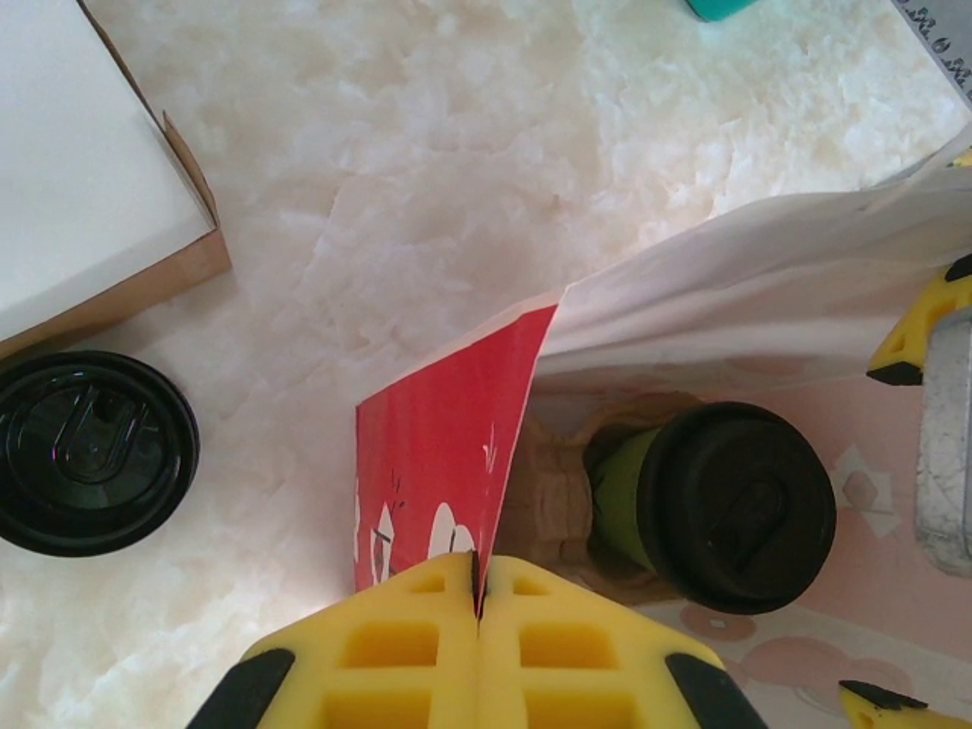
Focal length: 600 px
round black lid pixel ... x=732, y=508
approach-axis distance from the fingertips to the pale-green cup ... 158 millimeters
